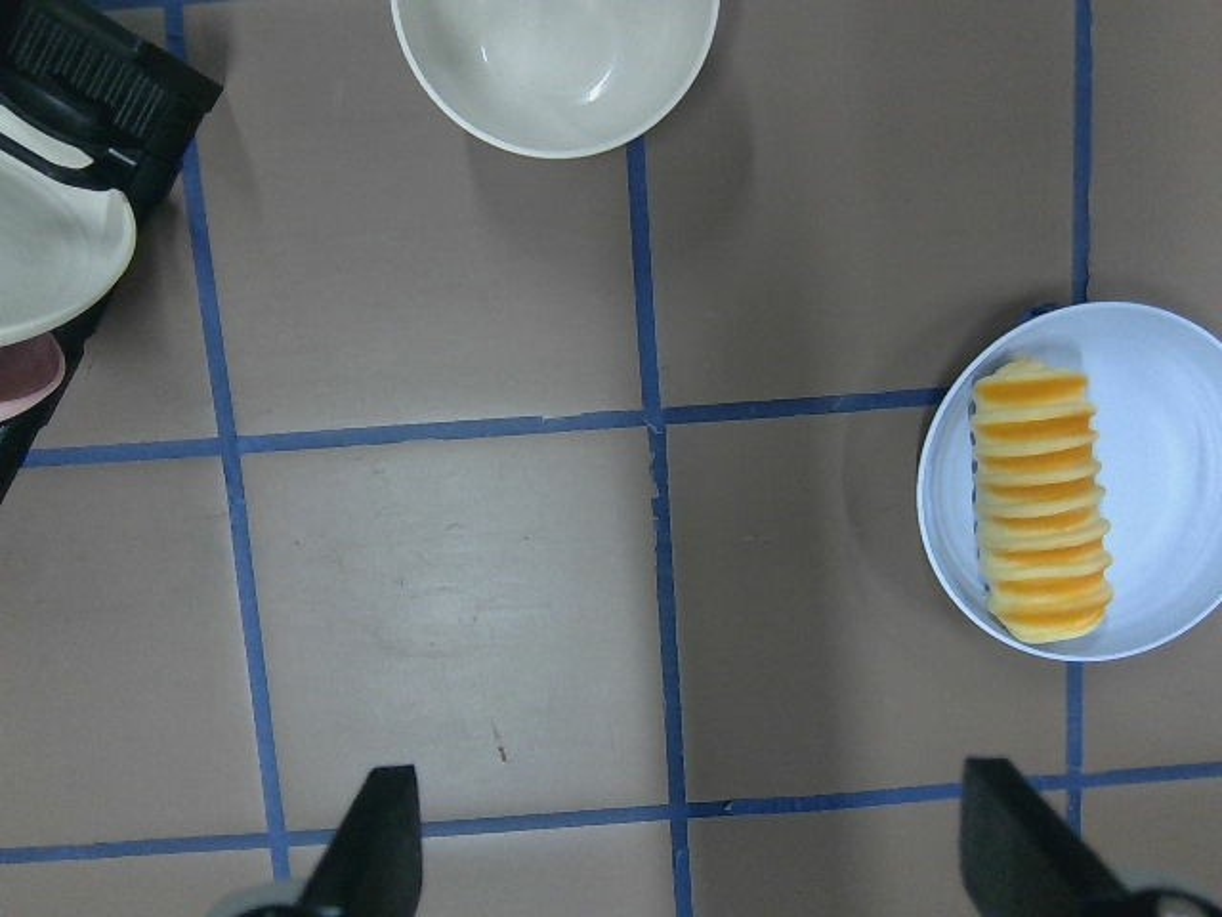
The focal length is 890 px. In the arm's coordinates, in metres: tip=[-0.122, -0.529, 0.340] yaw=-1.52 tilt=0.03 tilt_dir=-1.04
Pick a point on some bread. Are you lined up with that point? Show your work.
Bread: at (1039, 499)
Where the gripper would land: (627, 502)
Error right in the image ≈ 0.214 m
Error up in the image ≈ 0.003 m
Image right, in the arm's axes = (cos(yaw), sin(yaw)) = (cos(-1.52), sin(-1.52)) = (0.051, -0.999)
Image up, in the arm's axes = (-sin(yaw), cos(yaw)) = (0.999, 0.051)
Move = error right · image right + error up · image up = 0.214 · (0.051, -0.999) + 0.003 · (0.999, 0.051) = (0.014, -0.214) m
Goal = tip + move = (-0.122, -0.529) + (0.014, -0.214) = (-0.108, -0.743) m
Distance to move = √(0.014² + (-0.214)²) = 0.214 m
Lined up (within 0.02 m)? 0.214 ≥ 0.02, so no
